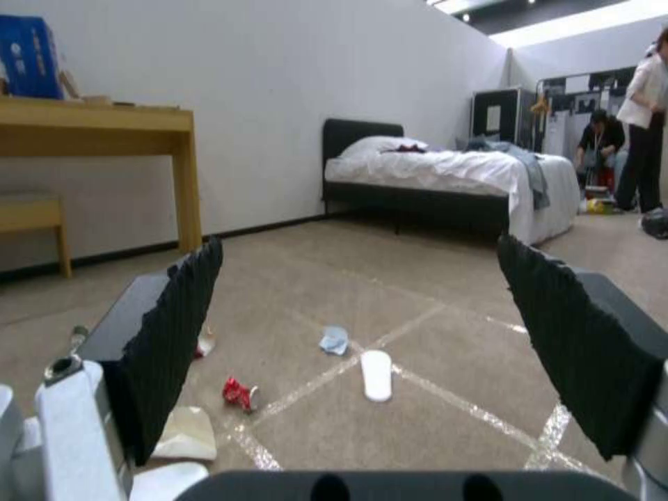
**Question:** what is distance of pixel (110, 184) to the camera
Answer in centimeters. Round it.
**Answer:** 240 centimeters

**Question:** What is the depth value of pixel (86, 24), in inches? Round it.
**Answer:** 87 inches

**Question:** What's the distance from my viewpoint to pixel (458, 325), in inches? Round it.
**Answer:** 60 inches

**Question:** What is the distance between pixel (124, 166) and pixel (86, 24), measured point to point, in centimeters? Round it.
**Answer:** 71 centimeters

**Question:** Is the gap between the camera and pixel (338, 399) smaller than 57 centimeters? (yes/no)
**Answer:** No

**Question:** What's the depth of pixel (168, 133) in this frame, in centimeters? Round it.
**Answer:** 242 centimeters

